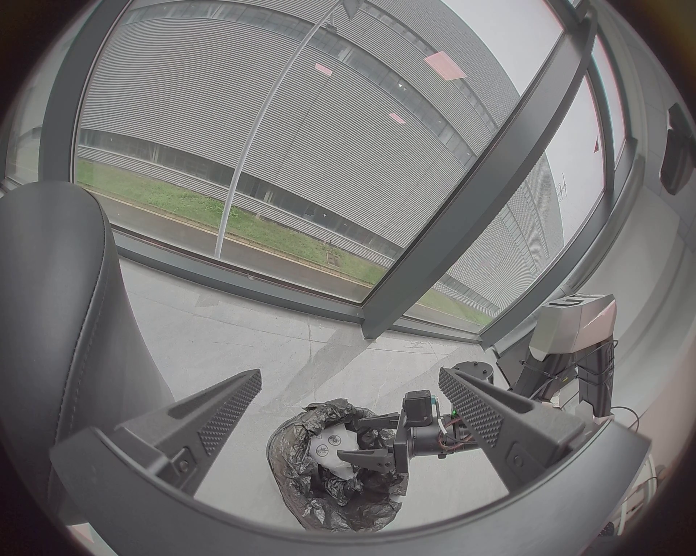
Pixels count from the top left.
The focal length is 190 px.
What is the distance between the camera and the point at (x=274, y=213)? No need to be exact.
around 516 mm
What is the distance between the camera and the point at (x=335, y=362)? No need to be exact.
around 619 mm
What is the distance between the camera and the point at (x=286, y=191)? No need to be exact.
around 482 mm
